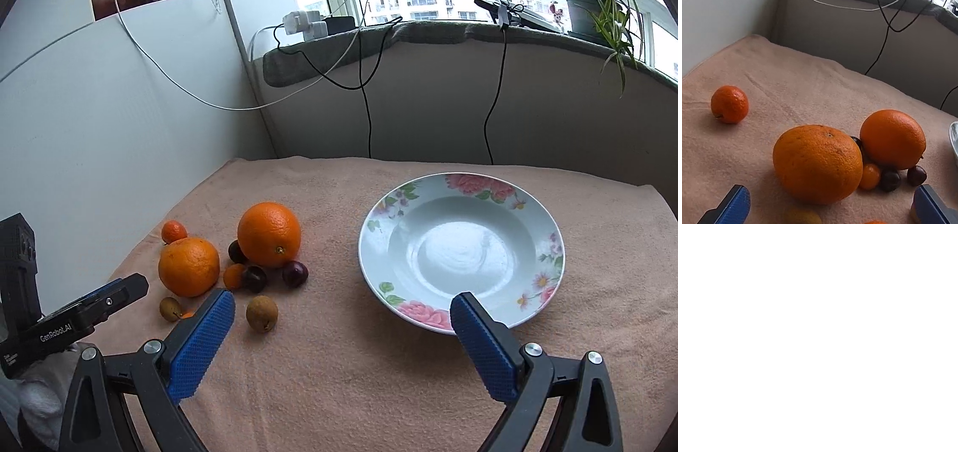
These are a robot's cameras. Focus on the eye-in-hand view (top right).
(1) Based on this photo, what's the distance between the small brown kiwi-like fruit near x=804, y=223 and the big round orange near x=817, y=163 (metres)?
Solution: 0.044 metres
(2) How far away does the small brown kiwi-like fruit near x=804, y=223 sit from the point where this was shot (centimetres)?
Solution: 13.6 centimetres
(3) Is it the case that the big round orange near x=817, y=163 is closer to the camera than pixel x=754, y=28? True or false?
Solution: true
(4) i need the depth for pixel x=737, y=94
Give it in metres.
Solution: 0.205 metres
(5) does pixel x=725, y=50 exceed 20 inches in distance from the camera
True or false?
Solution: false
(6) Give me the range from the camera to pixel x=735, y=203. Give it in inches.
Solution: 3.6 inches
